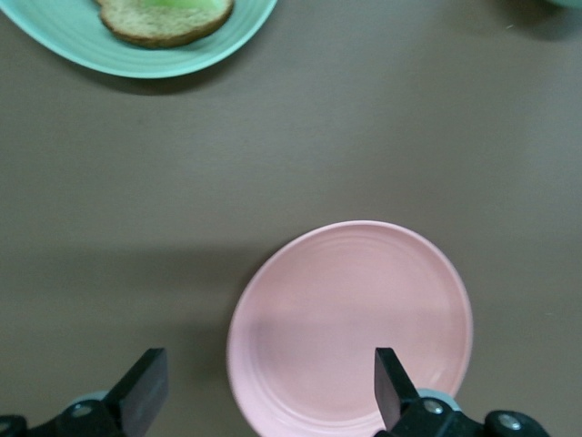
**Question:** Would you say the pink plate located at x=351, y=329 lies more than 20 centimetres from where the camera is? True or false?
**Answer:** true

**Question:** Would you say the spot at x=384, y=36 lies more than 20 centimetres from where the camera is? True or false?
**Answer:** true

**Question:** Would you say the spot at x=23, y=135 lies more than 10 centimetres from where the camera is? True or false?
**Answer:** true

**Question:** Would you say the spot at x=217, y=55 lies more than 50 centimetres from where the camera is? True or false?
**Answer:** false

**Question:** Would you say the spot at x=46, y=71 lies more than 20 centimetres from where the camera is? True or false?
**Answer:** true

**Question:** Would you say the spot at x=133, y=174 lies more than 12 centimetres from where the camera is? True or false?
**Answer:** true

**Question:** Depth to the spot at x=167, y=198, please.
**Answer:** 26.2 centimetres

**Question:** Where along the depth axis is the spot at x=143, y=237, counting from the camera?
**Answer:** 26.1 centimetres

